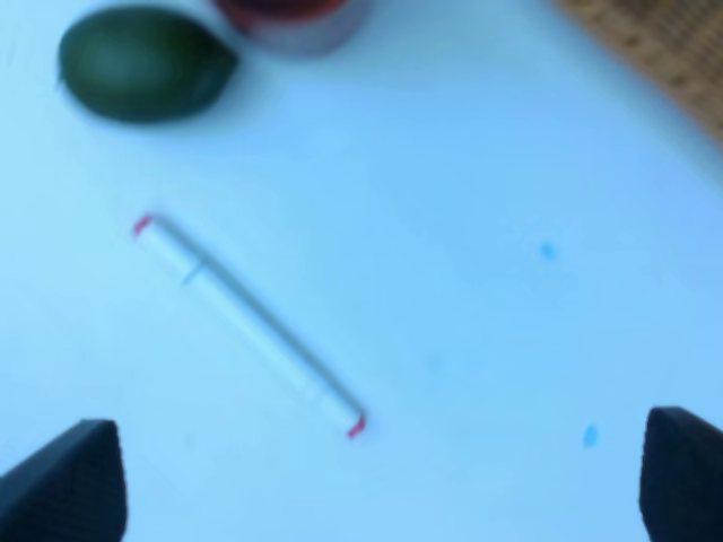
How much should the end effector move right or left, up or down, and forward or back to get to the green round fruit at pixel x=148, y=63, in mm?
left 93 mm / up 46 mm / forward 205 mm
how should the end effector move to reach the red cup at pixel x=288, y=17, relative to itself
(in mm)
left 32 mm / up 65 mm / forward 192 mm
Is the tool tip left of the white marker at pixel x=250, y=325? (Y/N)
N
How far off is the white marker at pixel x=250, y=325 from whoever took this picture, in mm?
345 mm
